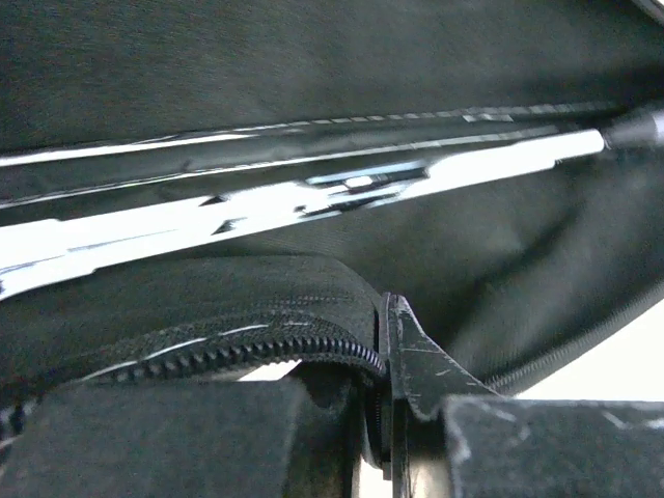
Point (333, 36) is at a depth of 21 cm.
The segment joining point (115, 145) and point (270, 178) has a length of 7 cm.
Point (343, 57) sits 21 cm from the camera.
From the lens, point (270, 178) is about 22 cm away.
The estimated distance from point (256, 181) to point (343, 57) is 7 cm.
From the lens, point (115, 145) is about 21 cm away.
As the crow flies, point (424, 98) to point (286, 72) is 7 cm.
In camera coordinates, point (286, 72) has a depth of 21 cm.
